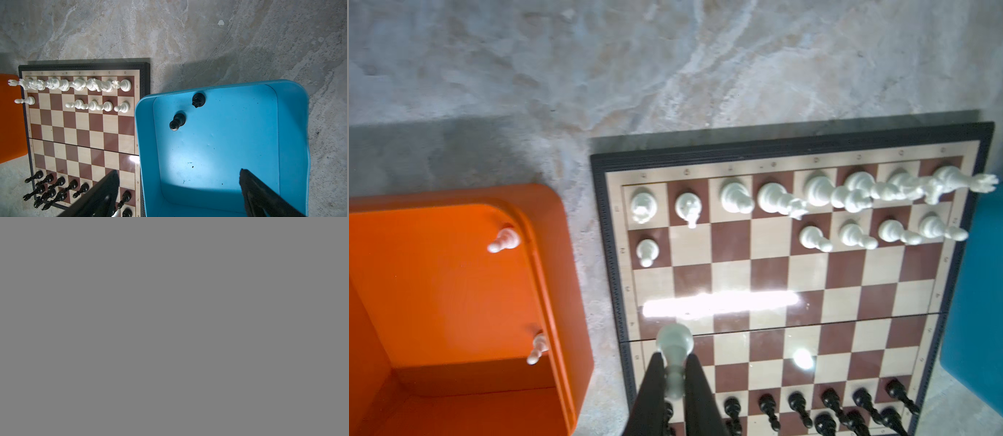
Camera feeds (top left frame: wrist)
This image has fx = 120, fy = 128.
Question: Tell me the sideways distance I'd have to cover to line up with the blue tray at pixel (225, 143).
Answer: For the fingers to line up with the blue tray at pixel (225, 143), the hand should shift 0.073 metres right.

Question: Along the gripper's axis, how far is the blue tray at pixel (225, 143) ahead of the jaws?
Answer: The forward offset of the blue tray at pixel (225, 143) from the gripper's fingertips along the gripper's pointing direction is 0.081 metres.

